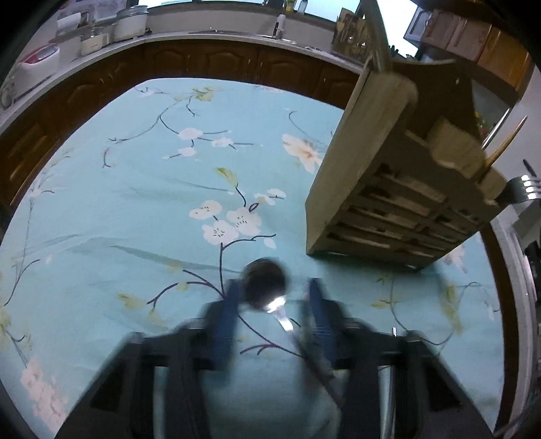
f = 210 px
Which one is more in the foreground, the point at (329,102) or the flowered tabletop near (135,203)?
the flowered tabletop near (135,203)
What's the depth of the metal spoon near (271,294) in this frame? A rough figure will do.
137 mm
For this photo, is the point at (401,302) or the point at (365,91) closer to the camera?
the point at (365,91)
